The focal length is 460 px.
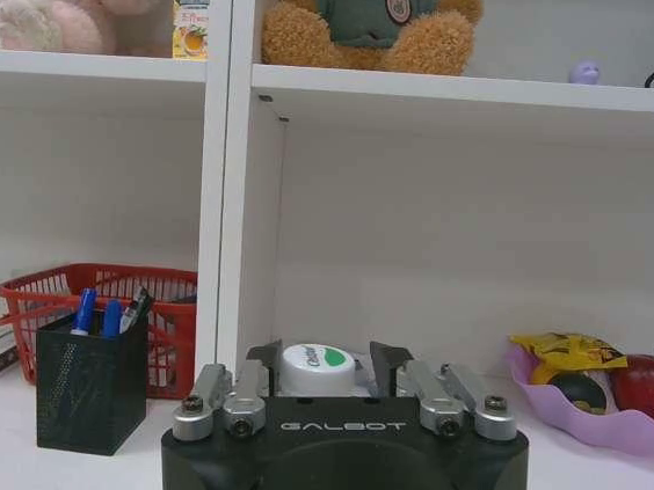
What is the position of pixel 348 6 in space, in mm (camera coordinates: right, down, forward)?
(23, -262, 501)

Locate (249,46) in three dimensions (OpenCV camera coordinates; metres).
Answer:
(-0.064, -0.164, 0.374)

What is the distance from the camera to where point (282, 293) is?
649mm

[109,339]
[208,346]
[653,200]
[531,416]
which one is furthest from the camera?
[653,200]

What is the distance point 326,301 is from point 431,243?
0.17 metres

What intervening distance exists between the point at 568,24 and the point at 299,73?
415 millimetres

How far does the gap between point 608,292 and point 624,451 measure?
23.0 cm

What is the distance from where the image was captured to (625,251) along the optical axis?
624mm

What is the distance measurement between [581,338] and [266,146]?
44.0 centimetres

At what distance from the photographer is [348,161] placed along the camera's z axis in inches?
24.41

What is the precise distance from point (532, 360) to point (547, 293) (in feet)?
0.35

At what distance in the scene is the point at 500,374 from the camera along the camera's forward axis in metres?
0.65

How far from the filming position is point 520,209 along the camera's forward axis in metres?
0.62

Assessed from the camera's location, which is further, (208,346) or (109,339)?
(208,346)

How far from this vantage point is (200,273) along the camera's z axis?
399mm

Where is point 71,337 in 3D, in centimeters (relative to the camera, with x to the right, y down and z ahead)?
(-21.8, 7.9, 37.4)

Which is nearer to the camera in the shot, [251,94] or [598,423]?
[251,94]

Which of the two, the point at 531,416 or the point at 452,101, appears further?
the point at 531,416

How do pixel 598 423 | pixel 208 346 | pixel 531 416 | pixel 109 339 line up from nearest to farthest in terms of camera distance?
pixel 109 339, pixel 208 346, pixel 598 423, pixel 531 416

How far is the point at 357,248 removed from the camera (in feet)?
2.09

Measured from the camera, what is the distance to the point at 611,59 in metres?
0.59

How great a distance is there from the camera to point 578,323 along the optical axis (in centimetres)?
64.0

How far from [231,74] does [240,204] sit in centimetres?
10.8
